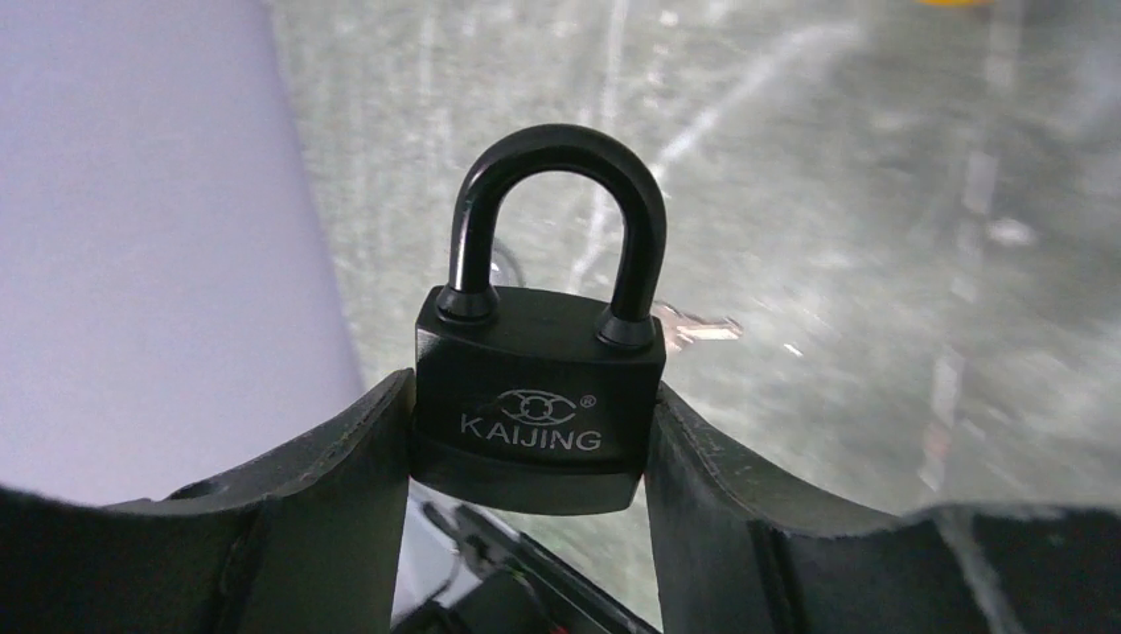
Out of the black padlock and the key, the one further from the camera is the key.
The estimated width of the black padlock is 53mm.
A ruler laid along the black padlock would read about 86mm.
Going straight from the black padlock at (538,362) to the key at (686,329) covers 137mm.
